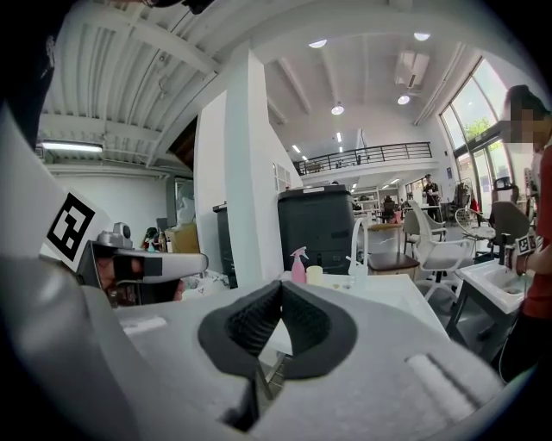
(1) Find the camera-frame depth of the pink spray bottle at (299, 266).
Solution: approx. 26.7 inches
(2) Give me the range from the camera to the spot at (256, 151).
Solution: approx. 27.0 inches
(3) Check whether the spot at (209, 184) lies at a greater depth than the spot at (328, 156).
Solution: nope
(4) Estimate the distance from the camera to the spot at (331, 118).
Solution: approx. 193.4 inches
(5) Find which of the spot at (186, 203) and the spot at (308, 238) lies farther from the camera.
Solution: the spot at (186, 203)
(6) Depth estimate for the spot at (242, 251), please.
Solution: approx. 27.8 inches
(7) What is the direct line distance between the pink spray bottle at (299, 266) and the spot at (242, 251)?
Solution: approx. 12.8 inches
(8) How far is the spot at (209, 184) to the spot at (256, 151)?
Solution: approx. 38.3 inches
